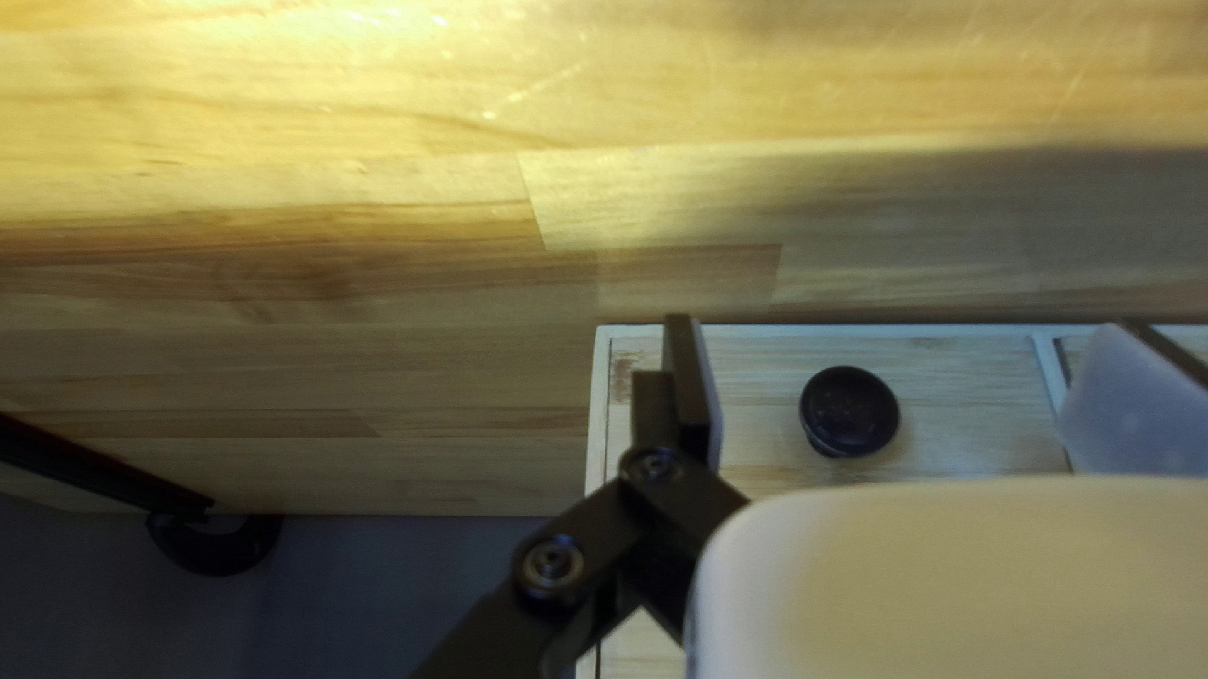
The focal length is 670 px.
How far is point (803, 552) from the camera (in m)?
0.070
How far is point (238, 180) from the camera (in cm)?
19.6
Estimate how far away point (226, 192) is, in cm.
20.1
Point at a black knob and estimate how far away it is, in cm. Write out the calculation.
Pixel: (849, 404)
Edge pixels: (802, 423), (896, 399)
Size in the image = sqrt((896 - 802)^2 + (423 - 399)^2) = 97 px
Physical size ≈ 3.1 cm
Distance = focal length * physical size / size in the image = 670 * 3.1 / 97 = 21.4 cm
